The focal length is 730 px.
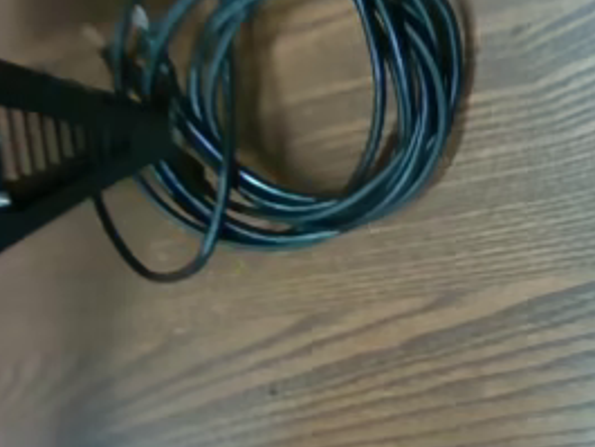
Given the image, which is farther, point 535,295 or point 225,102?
point 225,102

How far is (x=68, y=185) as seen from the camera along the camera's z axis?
0.928 feet

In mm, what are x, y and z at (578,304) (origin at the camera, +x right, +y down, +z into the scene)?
(105, 30, 258)

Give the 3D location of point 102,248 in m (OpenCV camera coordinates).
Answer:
(-0.103, 0.014, 0.425)

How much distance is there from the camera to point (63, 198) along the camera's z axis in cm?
28.3

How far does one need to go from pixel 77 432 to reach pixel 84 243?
0.464 ft

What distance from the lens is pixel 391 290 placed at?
312mm

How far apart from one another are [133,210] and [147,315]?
60mm

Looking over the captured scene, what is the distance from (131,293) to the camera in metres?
0.423

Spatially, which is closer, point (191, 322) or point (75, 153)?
point (75, 153)

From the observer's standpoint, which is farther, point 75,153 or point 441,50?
point 75,153

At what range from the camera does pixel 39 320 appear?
0.487m

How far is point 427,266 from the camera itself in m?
0.296

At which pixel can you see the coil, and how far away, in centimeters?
(326, 77), 30.1 centimeters

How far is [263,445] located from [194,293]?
8.9cm

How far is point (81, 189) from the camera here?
288 millimetres

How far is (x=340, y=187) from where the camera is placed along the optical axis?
311 millimetres

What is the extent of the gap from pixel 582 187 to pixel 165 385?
0.895 feet
